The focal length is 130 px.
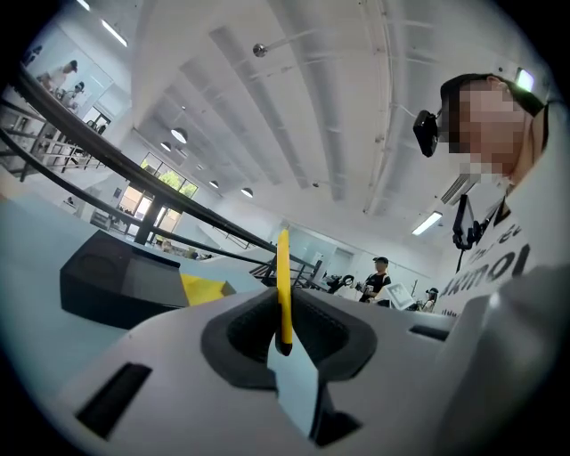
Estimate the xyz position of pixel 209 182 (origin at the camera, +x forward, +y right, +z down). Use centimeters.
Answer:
(630.8, -385.9, -220.8)

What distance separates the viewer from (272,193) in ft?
19.707

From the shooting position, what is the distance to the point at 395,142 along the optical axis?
175.8cm

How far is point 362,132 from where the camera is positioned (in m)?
2.101

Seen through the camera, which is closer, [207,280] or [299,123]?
[207,280]

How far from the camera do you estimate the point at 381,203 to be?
11.352ft

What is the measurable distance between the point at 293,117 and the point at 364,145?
5.710 ft

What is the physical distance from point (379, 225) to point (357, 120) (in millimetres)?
3311

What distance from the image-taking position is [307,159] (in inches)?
152.33

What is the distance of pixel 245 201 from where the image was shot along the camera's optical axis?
6446 millimetres

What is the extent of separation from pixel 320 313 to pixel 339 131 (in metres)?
3.277

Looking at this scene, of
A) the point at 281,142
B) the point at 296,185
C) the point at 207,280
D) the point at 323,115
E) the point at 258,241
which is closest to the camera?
the point at 207,280

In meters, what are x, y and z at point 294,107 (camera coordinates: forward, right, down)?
(2.387, 0.231, -2.577)

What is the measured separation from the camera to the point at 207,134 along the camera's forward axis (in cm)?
384.5

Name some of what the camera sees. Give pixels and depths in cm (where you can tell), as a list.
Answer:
- strip [283,289]: 10.6 cm
- box [117,280]

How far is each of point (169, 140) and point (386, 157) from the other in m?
7.221

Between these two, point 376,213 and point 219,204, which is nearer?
point 376,213

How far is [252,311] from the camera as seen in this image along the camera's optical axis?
75mm
